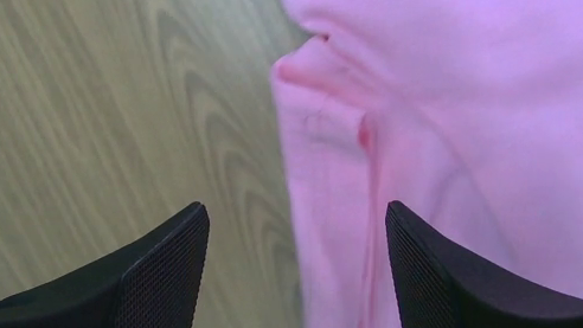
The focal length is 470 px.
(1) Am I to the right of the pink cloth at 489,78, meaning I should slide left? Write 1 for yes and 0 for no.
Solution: 0
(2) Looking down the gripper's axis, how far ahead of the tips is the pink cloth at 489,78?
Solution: Approximately 53 mm.
